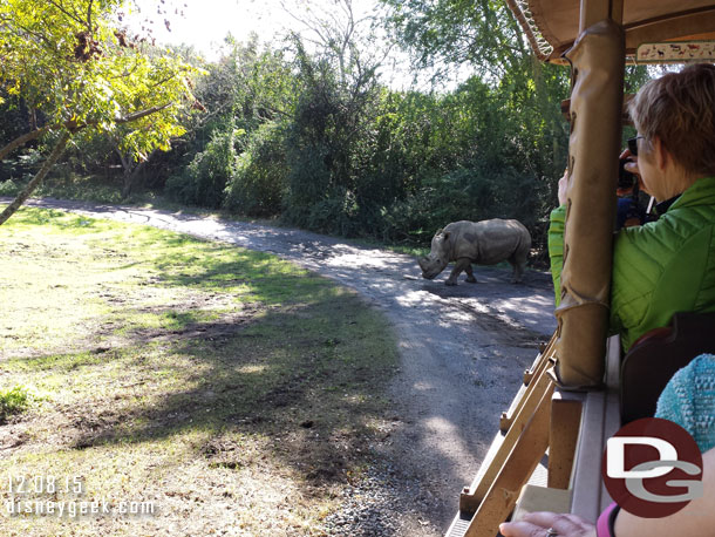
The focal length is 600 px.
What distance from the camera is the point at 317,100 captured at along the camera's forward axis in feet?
66.2

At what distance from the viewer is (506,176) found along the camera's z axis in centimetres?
1579

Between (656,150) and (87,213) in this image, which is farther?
(87,213)

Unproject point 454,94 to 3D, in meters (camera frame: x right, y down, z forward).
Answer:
(2.72, -4.90, 16.95)

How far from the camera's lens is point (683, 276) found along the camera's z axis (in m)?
1.63

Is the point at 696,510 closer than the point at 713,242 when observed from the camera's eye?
Yes

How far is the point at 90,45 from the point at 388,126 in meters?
15.9

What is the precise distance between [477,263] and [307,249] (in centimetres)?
548

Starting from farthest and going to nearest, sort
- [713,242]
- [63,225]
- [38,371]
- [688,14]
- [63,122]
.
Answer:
[63,225] > [38,371] > [63,122] > [688,14] > [713,242]

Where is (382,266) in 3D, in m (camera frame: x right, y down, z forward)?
(0.56, -0.04, 13.45)

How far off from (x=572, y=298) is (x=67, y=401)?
4.60 meters

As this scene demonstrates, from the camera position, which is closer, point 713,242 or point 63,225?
point 713,242

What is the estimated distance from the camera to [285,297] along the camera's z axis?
9836 millimetres

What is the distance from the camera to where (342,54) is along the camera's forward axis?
66.2ft

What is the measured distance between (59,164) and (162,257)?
2081 centimetres

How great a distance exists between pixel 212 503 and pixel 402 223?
14.7m

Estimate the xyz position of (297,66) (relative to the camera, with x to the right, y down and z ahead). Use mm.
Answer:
(-2068, -6925, 20641)

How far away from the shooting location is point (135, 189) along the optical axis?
99.6 feet

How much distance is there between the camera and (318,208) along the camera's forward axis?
19.6 meters

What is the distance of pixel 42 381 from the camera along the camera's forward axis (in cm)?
553

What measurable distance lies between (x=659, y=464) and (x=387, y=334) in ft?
20.9

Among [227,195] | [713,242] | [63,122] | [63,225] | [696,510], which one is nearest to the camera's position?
[696,510]

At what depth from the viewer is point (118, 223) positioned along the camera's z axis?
65.1 ft
